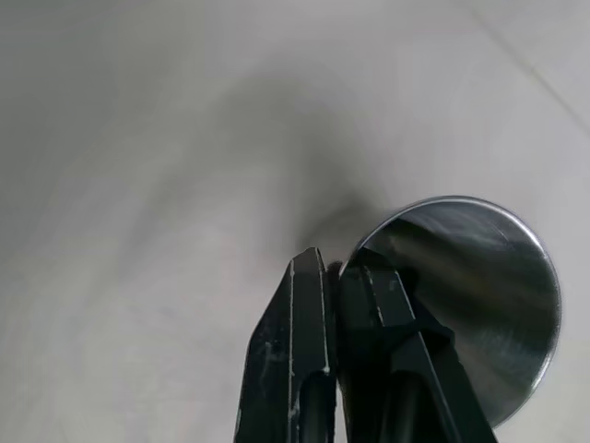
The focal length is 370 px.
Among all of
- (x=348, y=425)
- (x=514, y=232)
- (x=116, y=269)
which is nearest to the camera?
(x=348, y=425)

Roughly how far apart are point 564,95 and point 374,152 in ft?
0.526

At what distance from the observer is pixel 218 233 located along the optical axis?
15.1 centimetres

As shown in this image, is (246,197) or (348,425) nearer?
(348,425)

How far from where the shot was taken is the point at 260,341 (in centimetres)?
6.2

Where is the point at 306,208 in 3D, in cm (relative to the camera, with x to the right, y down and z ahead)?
(0.7, -0.6, 16.7)

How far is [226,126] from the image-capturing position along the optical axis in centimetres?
15.8

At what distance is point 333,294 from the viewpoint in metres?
0.071

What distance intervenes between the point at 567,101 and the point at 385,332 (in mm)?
264

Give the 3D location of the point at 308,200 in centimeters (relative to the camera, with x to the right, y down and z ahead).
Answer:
(0.8, -0.9, 16.8)

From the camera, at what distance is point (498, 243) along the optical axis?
0.328ft

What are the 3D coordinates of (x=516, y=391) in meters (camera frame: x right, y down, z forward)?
(0.060, 0.045, 0.093)

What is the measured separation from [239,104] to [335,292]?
4.54 inches

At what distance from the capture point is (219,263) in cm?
14.9

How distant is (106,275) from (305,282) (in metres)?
0.096

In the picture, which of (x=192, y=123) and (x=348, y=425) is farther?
(x=192, y=123)

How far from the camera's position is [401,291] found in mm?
69

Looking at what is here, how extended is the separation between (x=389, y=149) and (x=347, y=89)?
37mm

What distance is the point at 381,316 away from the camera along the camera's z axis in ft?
0.213

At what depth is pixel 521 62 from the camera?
228 mm

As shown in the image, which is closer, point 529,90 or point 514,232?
point 514,232

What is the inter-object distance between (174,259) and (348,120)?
10.6 cm

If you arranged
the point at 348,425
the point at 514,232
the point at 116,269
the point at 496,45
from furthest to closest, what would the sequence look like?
the point at 496,45
the point at 116,269
the point at 514,232
the point at 348,425
